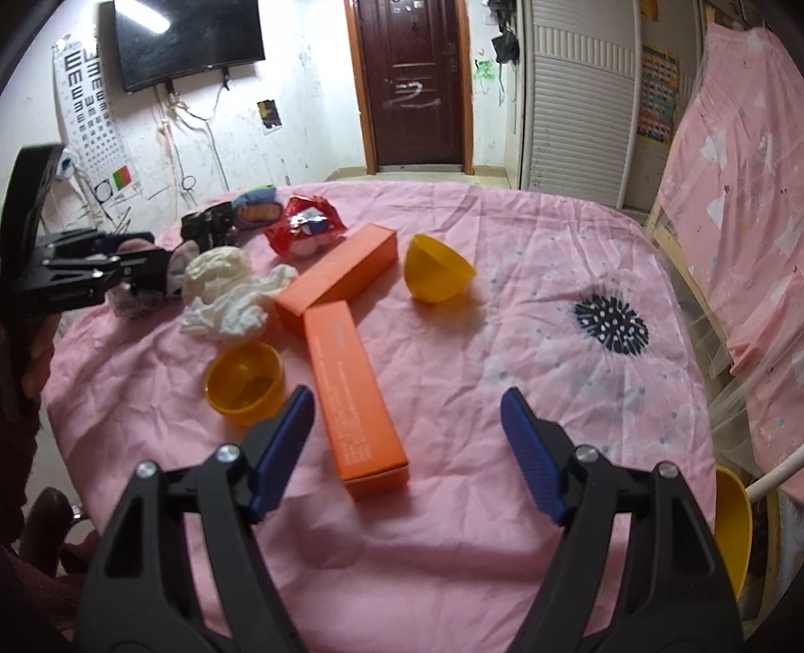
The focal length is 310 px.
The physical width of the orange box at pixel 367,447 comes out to 23 millimetres.
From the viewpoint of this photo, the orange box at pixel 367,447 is 97 millimetres away.
